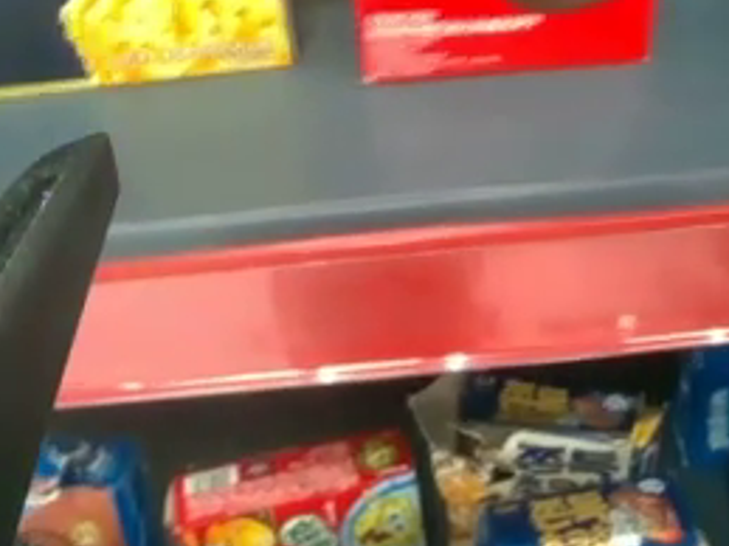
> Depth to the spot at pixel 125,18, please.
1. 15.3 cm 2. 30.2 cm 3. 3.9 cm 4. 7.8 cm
2. 30.2 cm
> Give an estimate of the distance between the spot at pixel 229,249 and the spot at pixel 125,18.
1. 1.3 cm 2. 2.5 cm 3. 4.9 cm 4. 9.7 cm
4. 9.7 cm
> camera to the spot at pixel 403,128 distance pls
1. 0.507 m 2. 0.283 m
2. 0.283 m
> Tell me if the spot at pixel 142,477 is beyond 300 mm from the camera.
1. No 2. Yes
2. Yes
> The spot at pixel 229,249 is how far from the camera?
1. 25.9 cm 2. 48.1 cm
1. 25.9 cm
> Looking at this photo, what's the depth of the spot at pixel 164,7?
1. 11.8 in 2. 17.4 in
1. 11.8 in
